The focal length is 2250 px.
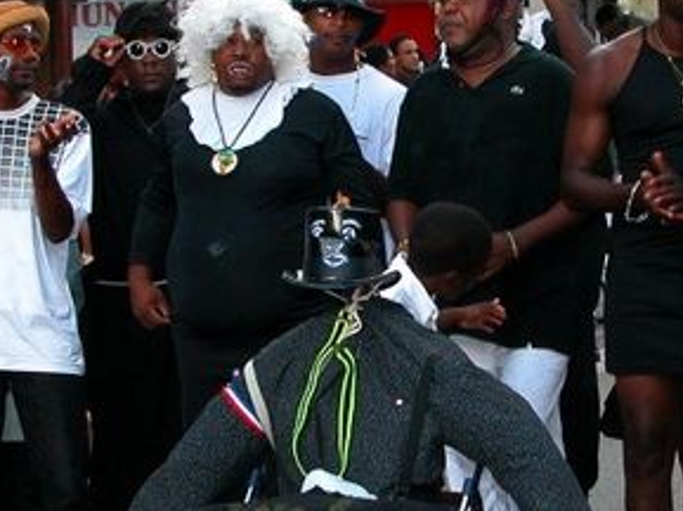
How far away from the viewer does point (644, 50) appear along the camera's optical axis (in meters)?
6.21

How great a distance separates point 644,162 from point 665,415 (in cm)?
70

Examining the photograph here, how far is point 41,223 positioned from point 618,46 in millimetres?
1788

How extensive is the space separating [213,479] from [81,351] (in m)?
1.77

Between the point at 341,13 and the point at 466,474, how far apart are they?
6.64ft

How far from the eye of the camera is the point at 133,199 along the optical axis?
731 cm

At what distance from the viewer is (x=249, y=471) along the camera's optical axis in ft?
17.3

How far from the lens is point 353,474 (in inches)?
200

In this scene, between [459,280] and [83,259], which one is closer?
[459,280]

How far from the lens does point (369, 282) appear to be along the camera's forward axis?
5225 millimetres

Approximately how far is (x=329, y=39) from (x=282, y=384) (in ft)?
8.60

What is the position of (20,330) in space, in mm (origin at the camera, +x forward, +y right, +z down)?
(6655, -945, 220)

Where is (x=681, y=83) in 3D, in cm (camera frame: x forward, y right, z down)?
(613, 93, -47)

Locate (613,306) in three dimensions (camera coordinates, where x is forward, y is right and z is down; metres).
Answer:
(6.25, 0.76, 0.14)

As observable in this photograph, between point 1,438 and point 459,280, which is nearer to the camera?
point 459,280

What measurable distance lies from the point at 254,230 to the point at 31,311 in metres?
0.75

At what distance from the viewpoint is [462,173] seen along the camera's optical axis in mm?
6533

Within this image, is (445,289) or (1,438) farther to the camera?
(1,438)

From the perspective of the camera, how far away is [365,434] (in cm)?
510

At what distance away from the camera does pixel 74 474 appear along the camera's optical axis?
22.2 feet

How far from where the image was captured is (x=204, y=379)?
6563 mm
